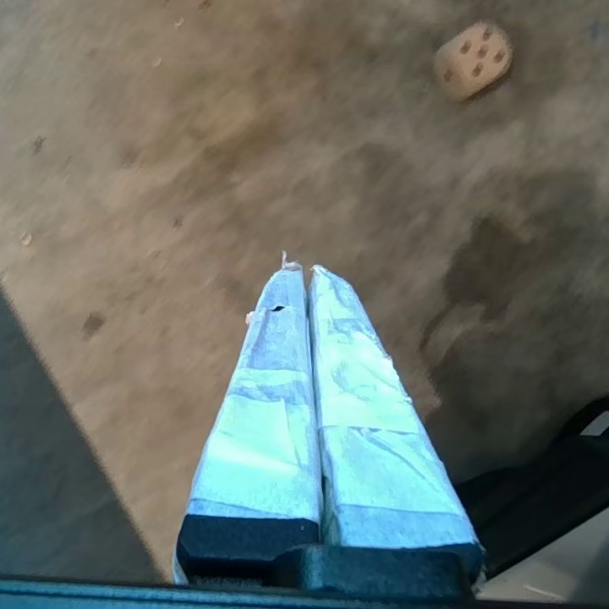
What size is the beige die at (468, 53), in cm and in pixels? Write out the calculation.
Real size ≈ 5.2 cm
Endpoints: (456, 35), (490, 84)
Size in pixels = √((490 - 456)² + (84 - 35)²) = 60 px
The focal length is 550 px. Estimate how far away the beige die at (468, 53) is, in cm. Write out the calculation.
Distance = focal length × real size / size in pixels = 550 × 5.2 / 60 = 47.7 cm
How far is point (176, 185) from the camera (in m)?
0.558
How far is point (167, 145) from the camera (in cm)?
55.3
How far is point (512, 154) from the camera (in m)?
0.541
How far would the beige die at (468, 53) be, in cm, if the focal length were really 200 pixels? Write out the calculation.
Distance = focal length × real size / size in pixels = 200 × 5.2 / 60 = 17.3 cm
